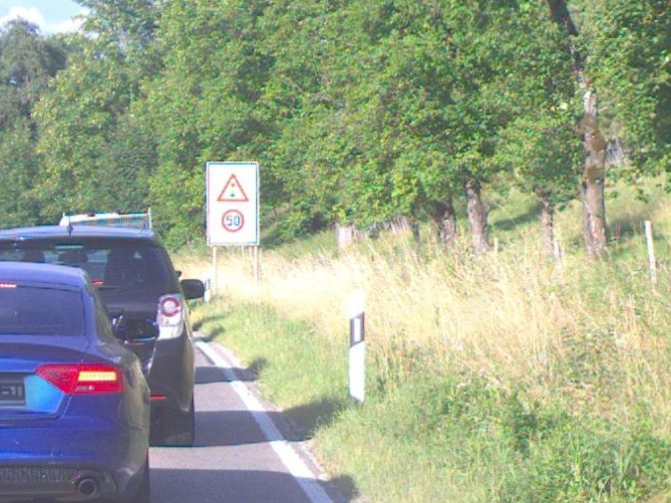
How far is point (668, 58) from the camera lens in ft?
125

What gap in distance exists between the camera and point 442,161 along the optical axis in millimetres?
55724

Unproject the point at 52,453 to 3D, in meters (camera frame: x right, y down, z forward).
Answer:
(-1.36, 0.97, 16.34)

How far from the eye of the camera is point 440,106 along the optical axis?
54.9m

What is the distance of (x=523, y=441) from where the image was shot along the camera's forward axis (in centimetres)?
2063

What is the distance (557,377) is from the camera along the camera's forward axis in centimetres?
2557

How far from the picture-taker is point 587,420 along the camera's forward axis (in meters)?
20.8

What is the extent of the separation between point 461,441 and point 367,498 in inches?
78.8

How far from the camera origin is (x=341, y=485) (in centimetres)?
2073

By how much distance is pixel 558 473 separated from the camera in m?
18.2

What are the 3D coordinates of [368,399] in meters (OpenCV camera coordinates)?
(0.28, 1.26, 29.06)

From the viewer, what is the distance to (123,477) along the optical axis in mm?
16375

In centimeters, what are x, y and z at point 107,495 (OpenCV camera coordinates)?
(-111, 118, 1656)
